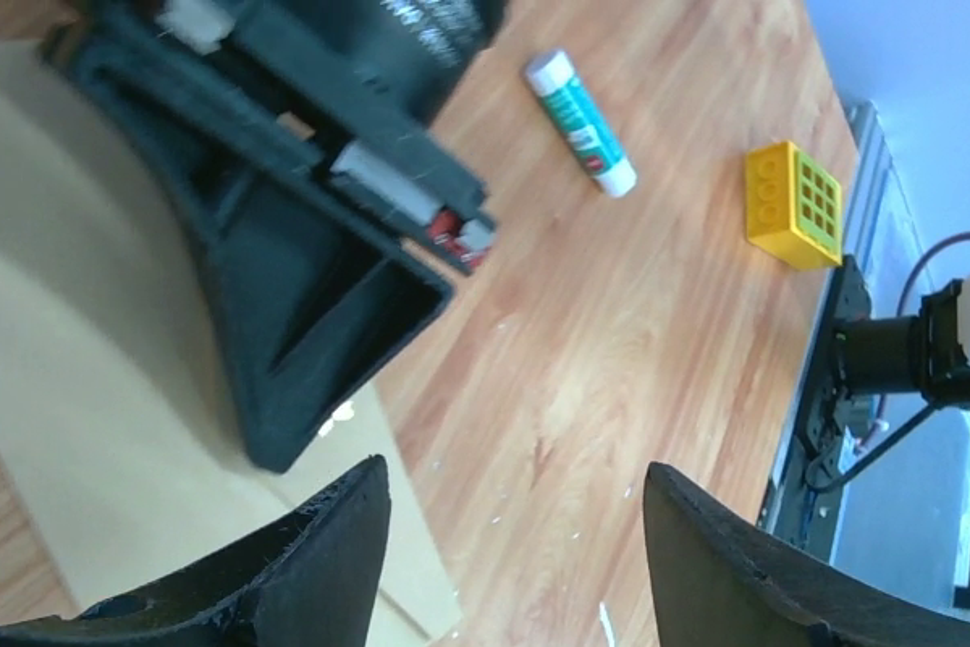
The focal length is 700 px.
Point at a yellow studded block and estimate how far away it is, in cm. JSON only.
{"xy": [792, 186], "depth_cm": 46.7}
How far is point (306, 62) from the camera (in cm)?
13.6
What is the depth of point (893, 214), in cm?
74.1
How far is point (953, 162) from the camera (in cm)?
73.3
